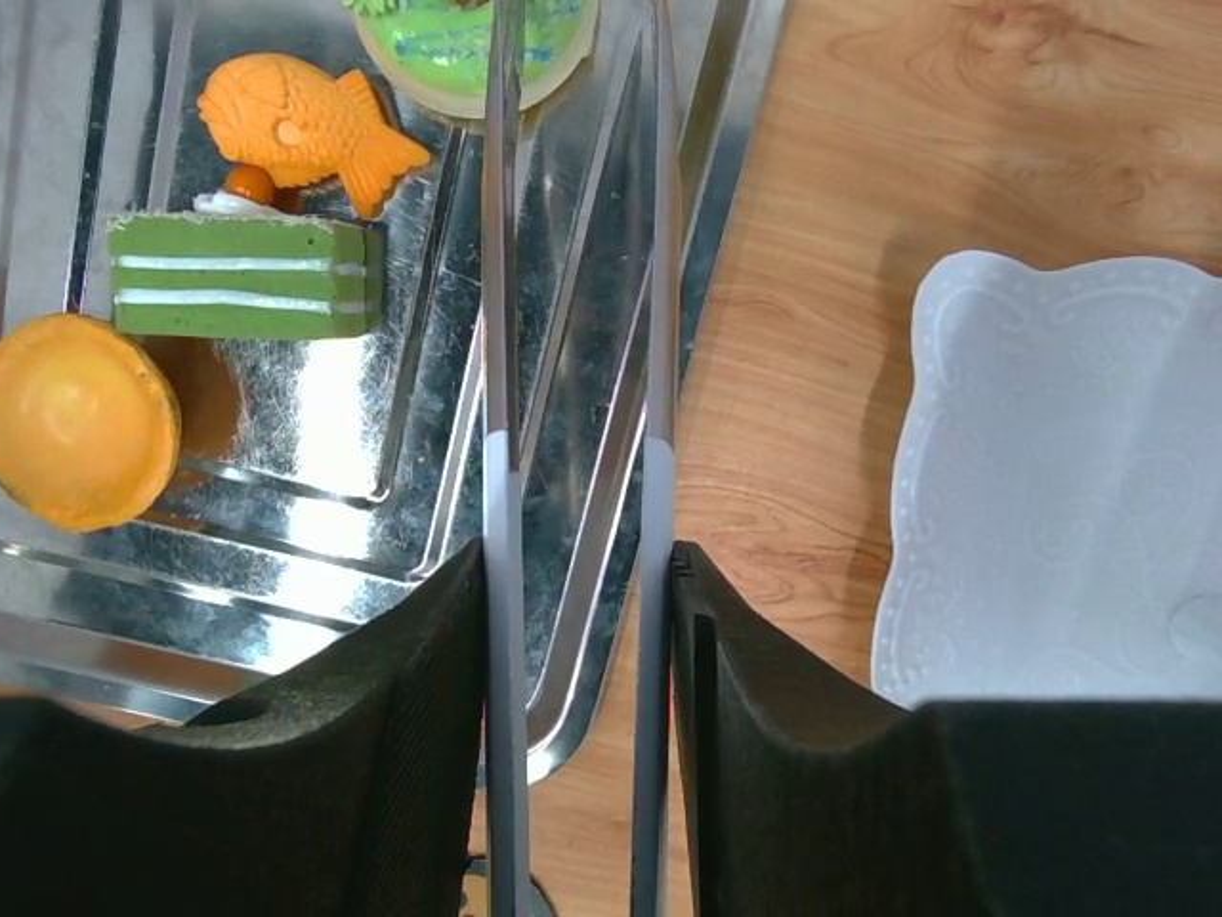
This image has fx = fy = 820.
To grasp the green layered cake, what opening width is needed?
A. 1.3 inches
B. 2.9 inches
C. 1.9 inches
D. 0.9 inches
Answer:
A
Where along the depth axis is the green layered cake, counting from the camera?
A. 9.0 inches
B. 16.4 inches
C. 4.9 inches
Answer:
A
